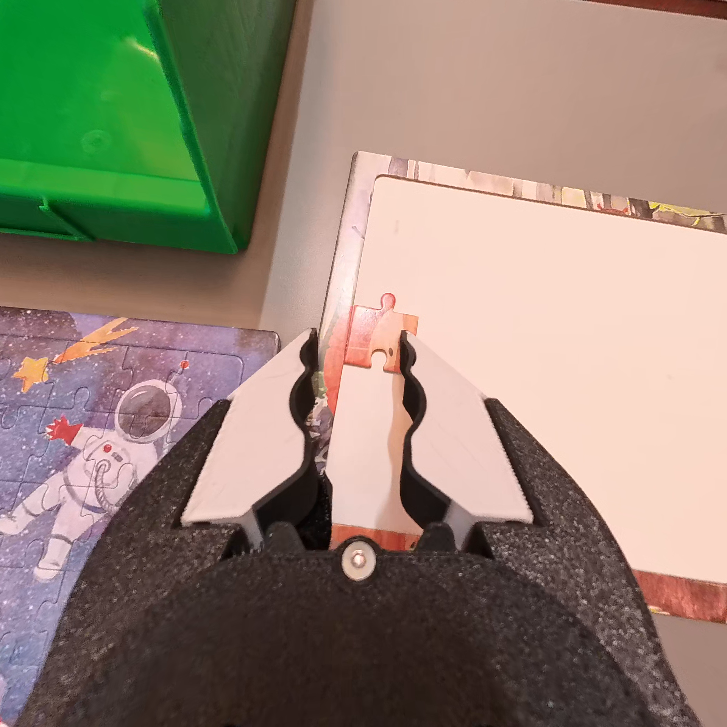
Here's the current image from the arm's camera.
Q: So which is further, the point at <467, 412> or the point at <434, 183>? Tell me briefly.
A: It's the point at <434, 183>.
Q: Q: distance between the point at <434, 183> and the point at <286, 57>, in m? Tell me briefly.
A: Approximately 0.13 m.
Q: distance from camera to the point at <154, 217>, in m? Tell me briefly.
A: The point at <154, 217> sits about 0.11 m away.
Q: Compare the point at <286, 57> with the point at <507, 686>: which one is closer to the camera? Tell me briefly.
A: Pretty sure it's the point at <507, 686>.
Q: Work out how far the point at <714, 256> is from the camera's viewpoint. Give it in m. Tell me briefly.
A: About 0.18 m.
